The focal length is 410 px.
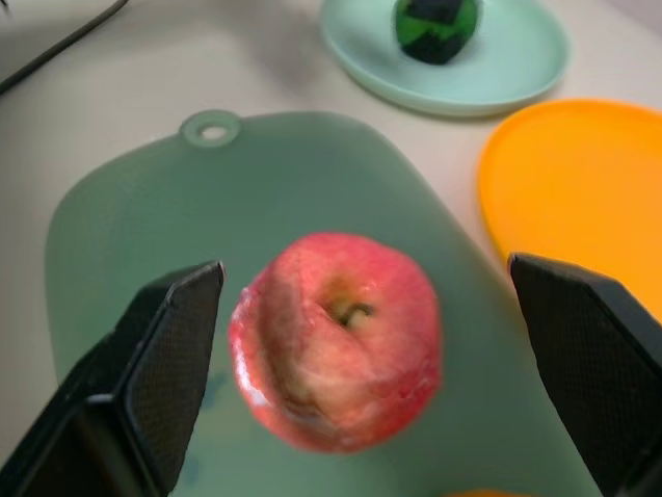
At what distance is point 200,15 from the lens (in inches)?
13.61

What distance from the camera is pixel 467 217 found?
0.245 metres

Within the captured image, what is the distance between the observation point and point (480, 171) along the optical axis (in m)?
0.256

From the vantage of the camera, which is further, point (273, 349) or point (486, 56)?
point (486, 56)

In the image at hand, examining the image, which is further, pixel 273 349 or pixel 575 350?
pixel 273 349

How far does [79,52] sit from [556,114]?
355 mm

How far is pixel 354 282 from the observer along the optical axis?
14.0cm

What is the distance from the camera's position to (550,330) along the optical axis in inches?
3.25

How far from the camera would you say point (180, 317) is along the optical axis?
0.072 metres

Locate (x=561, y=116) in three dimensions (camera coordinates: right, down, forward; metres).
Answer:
(0.166, -0.095, 0.295)

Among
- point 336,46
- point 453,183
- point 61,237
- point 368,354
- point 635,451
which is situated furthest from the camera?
point 336,46

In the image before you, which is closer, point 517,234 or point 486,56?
point 517,234

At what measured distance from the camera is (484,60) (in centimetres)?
33.2

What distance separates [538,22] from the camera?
1.172 ft

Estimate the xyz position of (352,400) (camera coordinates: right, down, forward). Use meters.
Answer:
(0.007, 0.046, 0.123)

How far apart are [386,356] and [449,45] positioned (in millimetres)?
272

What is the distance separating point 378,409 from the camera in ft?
0.420

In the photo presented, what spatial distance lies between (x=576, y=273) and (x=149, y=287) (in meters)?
0.081

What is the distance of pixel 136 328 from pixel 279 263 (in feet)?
0.256

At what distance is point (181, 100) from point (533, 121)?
24.8cm

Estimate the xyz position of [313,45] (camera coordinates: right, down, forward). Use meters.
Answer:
(-0.014, -0.166, 0.332)

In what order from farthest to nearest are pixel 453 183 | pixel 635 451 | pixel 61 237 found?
1. pixel 453 183
2. pixel 61 237
3. pixel 635 451

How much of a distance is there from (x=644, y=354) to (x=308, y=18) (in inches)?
14.59
